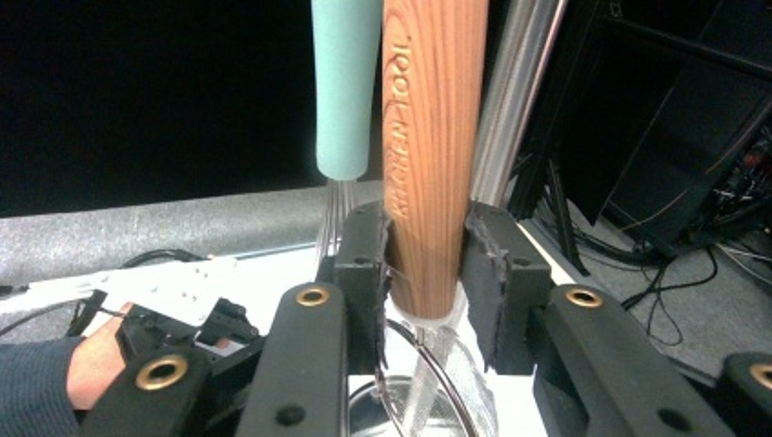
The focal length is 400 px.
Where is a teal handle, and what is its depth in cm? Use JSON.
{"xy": [343, 93], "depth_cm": 14.6}
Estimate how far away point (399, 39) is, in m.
0.08
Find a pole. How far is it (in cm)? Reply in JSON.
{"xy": [514, 93], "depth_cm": 13.4}
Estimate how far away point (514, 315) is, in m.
0.08
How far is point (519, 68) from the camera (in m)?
0.13
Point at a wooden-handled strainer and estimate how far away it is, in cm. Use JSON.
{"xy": [432, 137], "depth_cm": 8.4}
